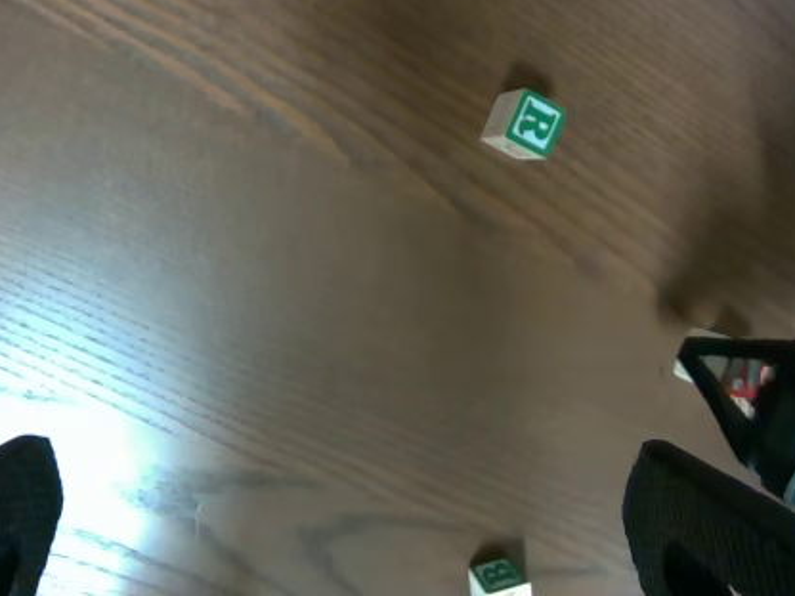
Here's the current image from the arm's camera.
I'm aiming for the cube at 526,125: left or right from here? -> Right
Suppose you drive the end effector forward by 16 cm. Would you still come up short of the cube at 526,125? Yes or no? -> Yes
